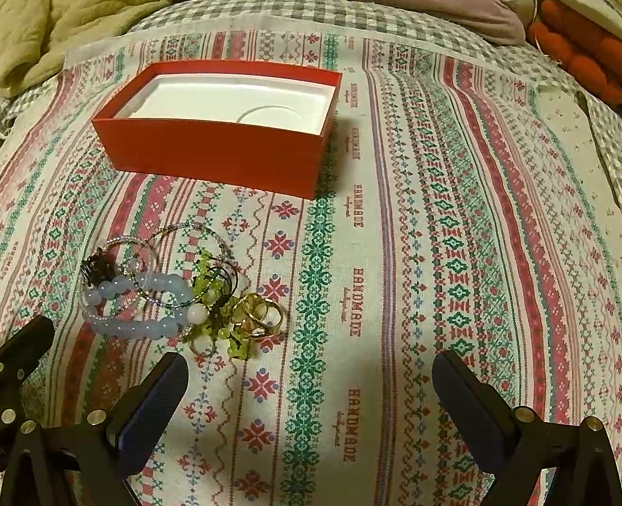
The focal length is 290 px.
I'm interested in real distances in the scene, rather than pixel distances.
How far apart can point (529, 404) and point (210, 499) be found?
20.2 cm

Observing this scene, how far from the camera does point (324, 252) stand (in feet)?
0.590

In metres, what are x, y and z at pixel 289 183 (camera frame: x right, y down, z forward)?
(-0.014, -0.047, 0.194)

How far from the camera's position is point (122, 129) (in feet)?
0.544

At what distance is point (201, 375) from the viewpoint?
5.59 inches

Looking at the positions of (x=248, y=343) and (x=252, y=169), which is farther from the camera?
(x=252, y=169)

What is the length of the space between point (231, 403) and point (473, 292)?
16.3cm

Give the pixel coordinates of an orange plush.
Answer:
(590,55)

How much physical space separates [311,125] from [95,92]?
1.121ft

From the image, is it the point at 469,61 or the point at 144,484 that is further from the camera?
the point at 469,61

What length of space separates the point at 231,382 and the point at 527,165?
0.341 m

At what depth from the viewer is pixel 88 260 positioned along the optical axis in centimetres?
16.0

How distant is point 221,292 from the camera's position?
0.536 feet

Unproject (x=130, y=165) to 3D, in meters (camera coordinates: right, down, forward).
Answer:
(-0.150, -0.075, 0.201)

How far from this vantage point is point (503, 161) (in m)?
0.242

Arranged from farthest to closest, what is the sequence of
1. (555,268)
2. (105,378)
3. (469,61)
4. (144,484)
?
1. (469,61)
2. (555,268)
3. (105,378)
4. (144,484)

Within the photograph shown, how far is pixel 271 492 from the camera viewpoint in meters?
0.112

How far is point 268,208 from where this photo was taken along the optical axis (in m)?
0.195
